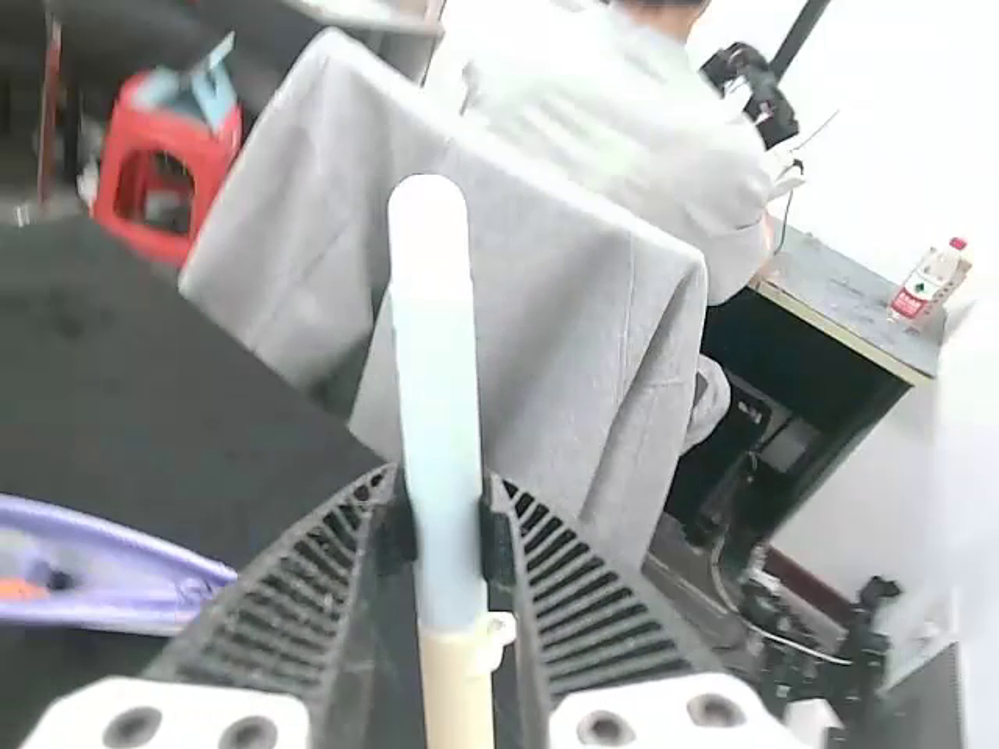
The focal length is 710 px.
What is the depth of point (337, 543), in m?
0.109
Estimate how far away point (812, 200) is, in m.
1.917
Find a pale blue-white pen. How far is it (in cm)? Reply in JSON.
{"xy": [439, 406], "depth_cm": 12.6}
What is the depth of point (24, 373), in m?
0.563
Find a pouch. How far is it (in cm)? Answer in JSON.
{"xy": [94, 570], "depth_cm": 27.6}
